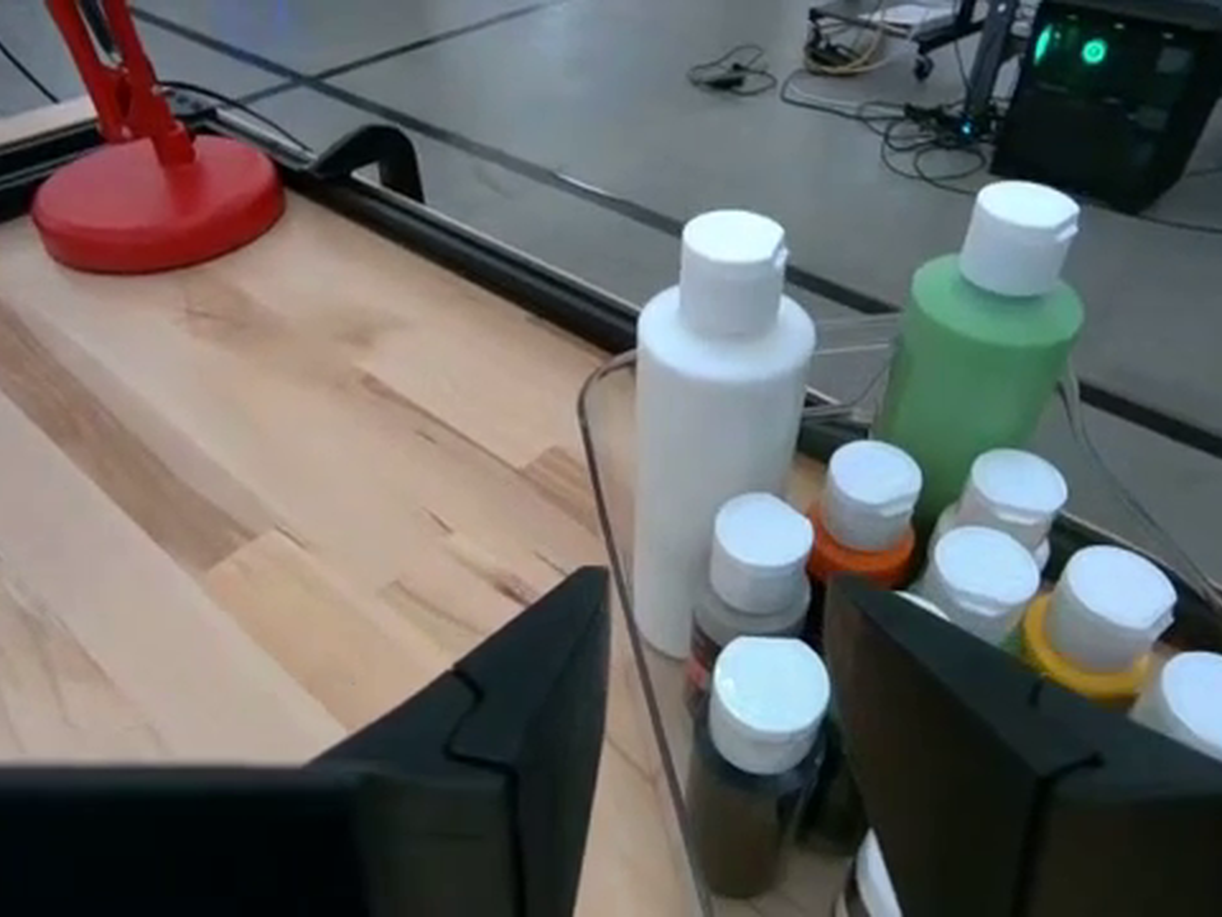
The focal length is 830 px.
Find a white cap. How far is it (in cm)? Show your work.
Position in the image: (1027, 215)
Edge pixels: (1003, 295), (1034, 185)
Size in the image = √((1034 - 1003)² + (295 - 185)²) = 114 px
True size ≈ 3.2 cm
Depth = focal length · true size / size in the image = 830 · 3.2 / 114 = 23.3 cm
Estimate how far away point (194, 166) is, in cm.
54.9
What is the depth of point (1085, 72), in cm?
239.9
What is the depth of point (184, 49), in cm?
322.1
